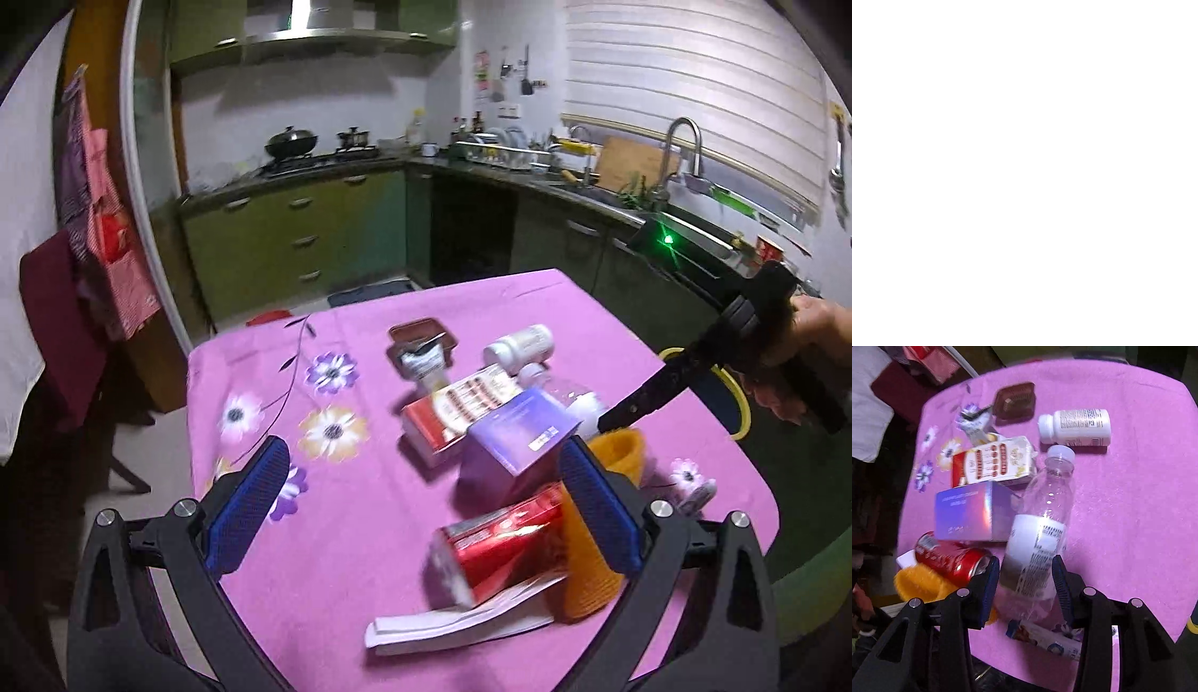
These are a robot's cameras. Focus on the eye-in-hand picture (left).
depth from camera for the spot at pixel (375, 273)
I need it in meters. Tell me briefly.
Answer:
Measured from the camera, the spot at pixel (375, 273) is 2.020 meters away.
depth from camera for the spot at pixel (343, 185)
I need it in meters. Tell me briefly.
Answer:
Measured from the camera, the spot at pixel (343, 185) is 1.597 meters away.
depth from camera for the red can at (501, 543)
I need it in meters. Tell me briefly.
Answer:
Measured from the camera, the red can at (501, 543) is 0.169 meters away.
